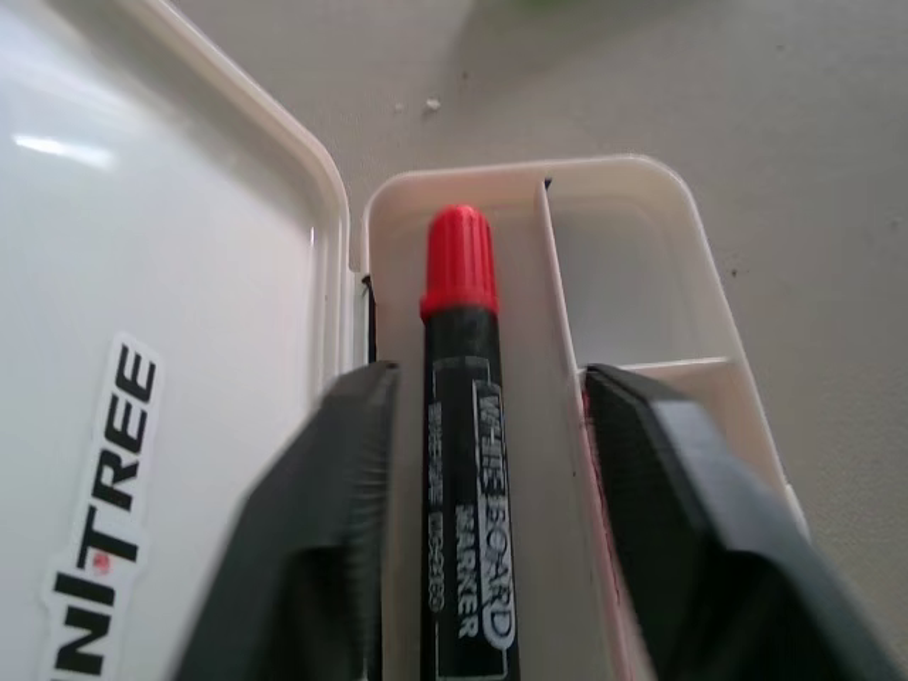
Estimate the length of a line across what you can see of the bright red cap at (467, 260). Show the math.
Physical span ≈ 1.6 cm
Opposite edges: (427, 263), (492, 259)
Apparent span = √((492 - 427)² + (263 - 259)²) = 65 px
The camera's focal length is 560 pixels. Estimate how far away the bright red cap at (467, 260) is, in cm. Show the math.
Depth = focal length · physical span / apparent span = 560 · 1.6 / 65 = 13.8 cm
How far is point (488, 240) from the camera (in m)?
0.141
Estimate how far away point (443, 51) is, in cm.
19.6
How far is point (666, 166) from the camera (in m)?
0.167
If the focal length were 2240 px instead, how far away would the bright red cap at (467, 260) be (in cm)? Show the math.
Depth = focal length · physical span / apparent span = 2240 · 1.6 / 65 = 55.1 cm
